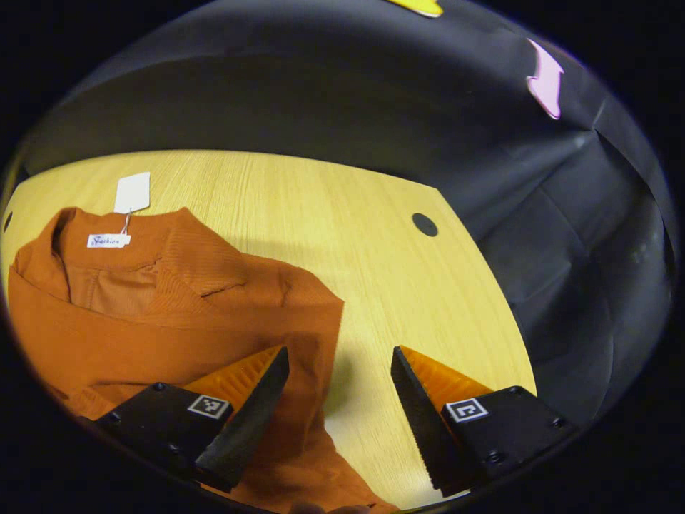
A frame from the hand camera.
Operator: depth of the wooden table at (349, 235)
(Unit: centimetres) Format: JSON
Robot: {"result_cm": 31.8}
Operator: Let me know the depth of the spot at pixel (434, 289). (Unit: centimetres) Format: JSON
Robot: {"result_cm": 31.9}
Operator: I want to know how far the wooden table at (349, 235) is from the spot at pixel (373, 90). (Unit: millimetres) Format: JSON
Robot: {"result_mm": 240}
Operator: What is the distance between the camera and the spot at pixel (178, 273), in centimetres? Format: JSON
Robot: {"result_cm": 17.2}
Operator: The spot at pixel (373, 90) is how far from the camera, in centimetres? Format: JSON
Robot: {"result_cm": 22.7}
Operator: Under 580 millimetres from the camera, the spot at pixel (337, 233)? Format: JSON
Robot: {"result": true}
